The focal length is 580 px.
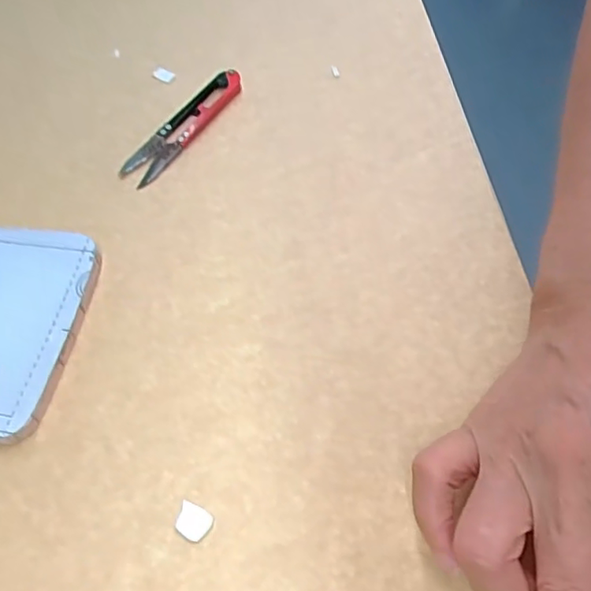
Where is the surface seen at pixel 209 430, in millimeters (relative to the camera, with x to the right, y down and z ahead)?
(-40, 63, 271)

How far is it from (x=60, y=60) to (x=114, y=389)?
0.837 feet

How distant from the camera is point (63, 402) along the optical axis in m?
0.281

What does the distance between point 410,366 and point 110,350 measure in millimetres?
149

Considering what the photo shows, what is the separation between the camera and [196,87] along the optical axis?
0.391 metres

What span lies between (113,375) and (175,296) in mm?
52

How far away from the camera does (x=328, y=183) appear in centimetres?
34.1

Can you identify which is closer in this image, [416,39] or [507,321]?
[507,321]

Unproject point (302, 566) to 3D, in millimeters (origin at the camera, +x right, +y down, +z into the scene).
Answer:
(3, 110, 238)

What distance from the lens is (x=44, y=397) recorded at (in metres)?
0.281

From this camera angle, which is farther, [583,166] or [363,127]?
[363,127]

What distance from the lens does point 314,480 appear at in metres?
0.256

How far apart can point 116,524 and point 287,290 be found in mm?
136

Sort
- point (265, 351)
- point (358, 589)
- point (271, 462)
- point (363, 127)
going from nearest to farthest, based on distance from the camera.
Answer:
point (358, 589) → point (271, 462) → point (265, 351) → point (363, 127)

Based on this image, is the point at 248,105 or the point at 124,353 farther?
the point at 248,105

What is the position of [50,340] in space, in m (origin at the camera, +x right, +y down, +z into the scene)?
(-0.121, 0.022, 0.290)

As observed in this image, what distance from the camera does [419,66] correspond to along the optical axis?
38.8 centimetres

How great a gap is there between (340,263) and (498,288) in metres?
0.081

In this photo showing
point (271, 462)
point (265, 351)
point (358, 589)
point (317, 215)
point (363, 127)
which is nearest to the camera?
point (358, 589)

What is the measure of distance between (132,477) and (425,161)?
0.237 metres

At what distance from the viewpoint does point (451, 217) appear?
32.4 cm

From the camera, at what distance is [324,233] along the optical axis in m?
0.323

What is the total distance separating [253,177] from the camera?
0.349 meters
